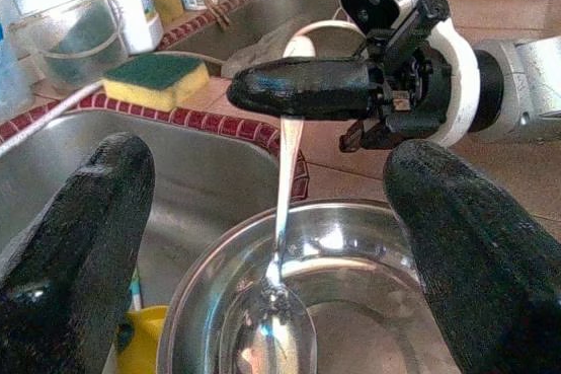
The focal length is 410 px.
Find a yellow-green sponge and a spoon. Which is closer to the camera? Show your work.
Yellow-green sponge: at (154, 80), depth ≈ 40.9 cm
Spoon: at (262, 335), depth ≈ 19.3 cm
Depths: 19.3 < 40.9
Answer: spoon
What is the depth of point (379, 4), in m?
0.240
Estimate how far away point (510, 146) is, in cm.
27.1
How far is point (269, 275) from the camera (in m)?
0.214
